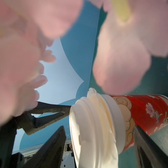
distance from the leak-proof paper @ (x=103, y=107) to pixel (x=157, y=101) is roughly 12.0 centimeters
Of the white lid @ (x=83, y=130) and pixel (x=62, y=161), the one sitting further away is pixel (x=62, y=161).
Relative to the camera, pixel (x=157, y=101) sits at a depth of 15.5 centimeters.
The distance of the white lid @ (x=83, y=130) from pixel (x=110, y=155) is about 3.7 centimeters.
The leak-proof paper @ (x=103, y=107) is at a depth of 11.0 centimeters.
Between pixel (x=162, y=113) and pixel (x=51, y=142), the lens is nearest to pixel (x=51, y=142).
